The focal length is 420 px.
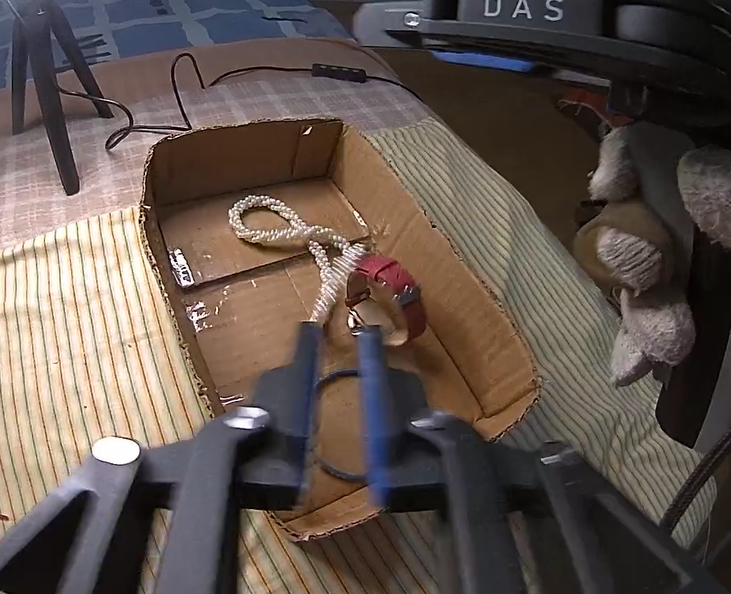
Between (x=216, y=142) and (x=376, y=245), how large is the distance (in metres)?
0.144

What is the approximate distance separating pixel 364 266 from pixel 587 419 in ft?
0.715

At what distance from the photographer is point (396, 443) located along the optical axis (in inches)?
3.07

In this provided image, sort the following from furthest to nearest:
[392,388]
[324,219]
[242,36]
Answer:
1. [242,36]
2. [324,219]
3. [392,388]

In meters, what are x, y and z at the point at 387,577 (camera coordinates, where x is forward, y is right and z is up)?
(0.203, 0.015, -0.163)

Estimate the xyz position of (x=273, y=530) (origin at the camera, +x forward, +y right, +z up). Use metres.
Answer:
(0.203, -0.047, -0.131)

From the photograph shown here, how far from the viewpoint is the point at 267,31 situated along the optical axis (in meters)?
0.533

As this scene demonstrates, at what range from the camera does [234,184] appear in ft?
1.017

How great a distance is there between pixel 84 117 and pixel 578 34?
0.433 m

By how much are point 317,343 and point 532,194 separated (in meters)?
1.085

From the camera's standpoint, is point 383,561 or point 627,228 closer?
point 627,228

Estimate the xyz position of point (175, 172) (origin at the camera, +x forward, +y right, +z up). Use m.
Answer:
(0.272, -0.137, 0.086)

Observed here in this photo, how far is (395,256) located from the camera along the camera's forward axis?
31.4 centimetres

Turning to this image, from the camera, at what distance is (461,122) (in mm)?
1164

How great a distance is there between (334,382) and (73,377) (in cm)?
16.3

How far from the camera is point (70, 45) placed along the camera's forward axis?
0.802 ft

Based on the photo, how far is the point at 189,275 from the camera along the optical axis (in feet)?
0.866

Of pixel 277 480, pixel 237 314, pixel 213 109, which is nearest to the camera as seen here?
pixel 277 480

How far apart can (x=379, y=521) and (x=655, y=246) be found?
8.01 inches

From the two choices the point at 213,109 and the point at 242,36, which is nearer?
the point at 213,109

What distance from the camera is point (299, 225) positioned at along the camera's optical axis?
11.95 inches

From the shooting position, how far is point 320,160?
336mm

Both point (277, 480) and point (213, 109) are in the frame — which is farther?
point (213, 109)
